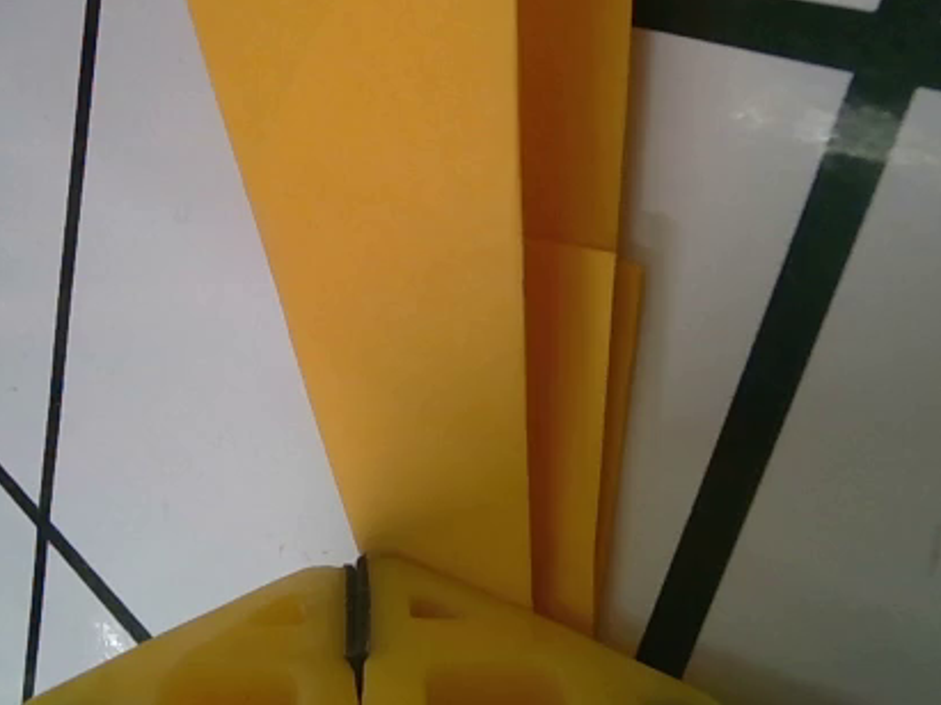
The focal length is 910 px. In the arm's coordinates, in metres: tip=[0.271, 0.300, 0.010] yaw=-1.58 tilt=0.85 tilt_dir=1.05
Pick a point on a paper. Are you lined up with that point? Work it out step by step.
Paper: pixel (390, 69)
Where the gripper would land if it went straight down: (392, 604)
Gap right in the picture ~ 0.012 m
Gap up in the picture ~ 0.053 m
Picture right, in the arm's axes = (cos(yaw), sin(yaw)) = (cos(-1.58), sin(-1.58)) = (-0.009, -1.000)
Picture up, in the arm's axes = (-sin(yaw), cos(yaw)) = (1.000, -0.009)
Move = gap right * picture right + gap up * picture up = 0.012 * (-0.009, -1.000) + 0.053 * (1.000, -0.009) = (0.053, -0.012) m
Target = tip + move = (0.271, 0.300) + (0.053, -0.012) = (0.324, 0.288) m
Distance to move = sqrt(0.053**2 + (-0.012)**2) = 0.054 m
Lined up (within 0.02 m)? 0.054 >= 0.02, so no
